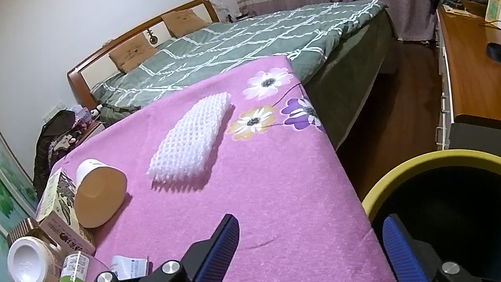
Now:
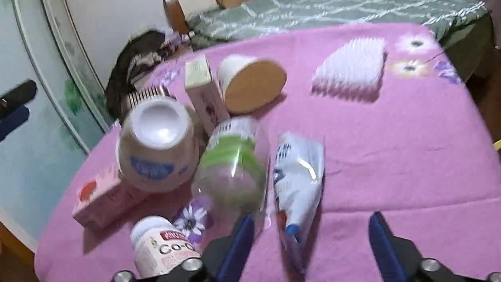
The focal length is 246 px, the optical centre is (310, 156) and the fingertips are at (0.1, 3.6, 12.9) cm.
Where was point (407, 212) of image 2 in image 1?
out of view
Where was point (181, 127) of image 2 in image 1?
[41, 265]
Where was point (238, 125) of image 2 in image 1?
[70, 265]
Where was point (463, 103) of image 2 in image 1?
[309, 156]
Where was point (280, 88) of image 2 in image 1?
[125, 188]
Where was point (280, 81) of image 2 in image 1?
[122, 182]
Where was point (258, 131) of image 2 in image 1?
[87, 265]
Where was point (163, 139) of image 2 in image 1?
[31, 280]
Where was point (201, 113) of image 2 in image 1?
[59, 241]
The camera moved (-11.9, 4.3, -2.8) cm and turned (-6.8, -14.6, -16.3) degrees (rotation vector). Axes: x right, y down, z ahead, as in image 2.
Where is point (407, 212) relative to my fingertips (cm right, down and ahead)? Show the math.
Match in image 1: out of view, so can't triangulate
Depth ≈ 16.6 cm
Right of the camera ≈ 7.1 cm
Down from the camera ≈ 4.1 cm
Offset = (right, down, depth) - fingertips = (7.1, 4.1, 16.6) - (0.1, 3.6, 12.9) = (7.0, 0.5, 3.7) cm
Would closing now pinch that exact spot? no
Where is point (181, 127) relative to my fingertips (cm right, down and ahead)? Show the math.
Match in image 1: (41, 265)
Lens distortion: too large to triangulate
Depth ≈ 19.7 cm
Right of the camera ≈ -11.6 cm
Down from the camera ≈ -2.6 cm
Offset = (right, down, depth) - fingertips = (-11.6, -2.6, 19.7) - (0.1, 3.6, 12.9) = (-11.7, -6.2, 6.8) cm
Would closing now pinch that exact spot? no
